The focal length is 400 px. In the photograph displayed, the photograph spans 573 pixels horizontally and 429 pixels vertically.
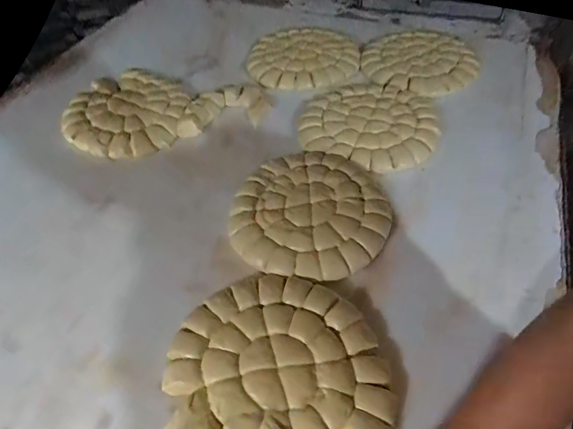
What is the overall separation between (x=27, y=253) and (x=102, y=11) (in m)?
1.830

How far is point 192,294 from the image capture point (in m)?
0.612

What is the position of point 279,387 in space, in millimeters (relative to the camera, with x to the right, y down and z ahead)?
(-9, 209, 483)

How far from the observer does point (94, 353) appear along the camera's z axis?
0.552m

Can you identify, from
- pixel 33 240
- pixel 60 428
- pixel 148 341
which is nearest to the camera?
pixel 60 428

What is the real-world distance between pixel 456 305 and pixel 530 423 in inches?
9.92

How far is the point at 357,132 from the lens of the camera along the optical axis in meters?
0.799

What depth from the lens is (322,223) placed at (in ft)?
2.089

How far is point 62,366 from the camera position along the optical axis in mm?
542

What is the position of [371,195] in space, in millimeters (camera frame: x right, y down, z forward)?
(145, -32, 688)

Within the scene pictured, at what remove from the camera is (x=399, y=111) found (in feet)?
2.689

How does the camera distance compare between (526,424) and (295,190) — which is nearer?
(526,424)

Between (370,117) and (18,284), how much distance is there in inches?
27.11

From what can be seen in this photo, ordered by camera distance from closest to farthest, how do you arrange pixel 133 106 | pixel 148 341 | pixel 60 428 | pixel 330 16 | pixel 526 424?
pixel 526 424 → pixel 60 428 → pixel 148 341 → pixel 133 106 → pixel 330 16

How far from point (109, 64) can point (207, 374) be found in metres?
1.101

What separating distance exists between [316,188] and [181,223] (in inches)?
9.39

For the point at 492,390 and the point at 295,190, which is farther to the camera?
the point at 295,190

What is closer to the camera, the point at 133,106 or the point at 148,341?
the point at 148,341

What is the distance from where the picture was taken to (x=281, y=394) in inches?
18.81

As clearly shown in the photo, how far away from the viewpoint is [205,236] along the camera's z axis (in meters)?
0.661

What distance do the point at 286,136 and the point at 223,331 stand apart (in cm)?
43.7

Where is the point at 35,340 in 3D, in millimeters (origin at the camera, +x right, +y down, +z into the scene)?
(-352, 177, 564)

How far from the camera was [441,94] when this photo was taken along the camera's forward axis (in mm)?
947
